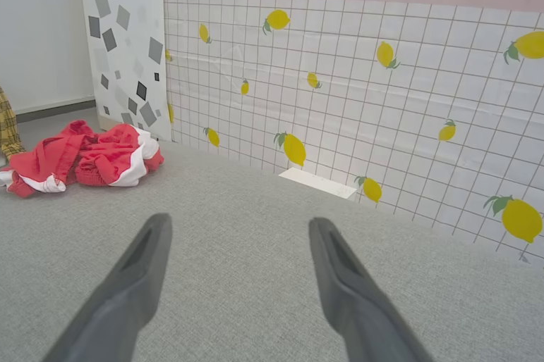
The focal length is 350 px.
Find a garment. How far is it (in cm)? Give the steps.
Pixel: (87, 158)
Edges: (10, 162), (158, 148)
Apparent size = sqrt((158 - 10)^2 + (162 - 148)^2) = 149 px
Actual size ≈ 19.1 cm
Depth = focal length * actual size / apparent size = 350 * 19.1 / 149 = 44.9 cm
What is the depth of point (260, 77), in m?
1.046
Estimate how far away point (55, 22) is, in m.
1.757
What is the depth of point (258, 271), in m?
0.333
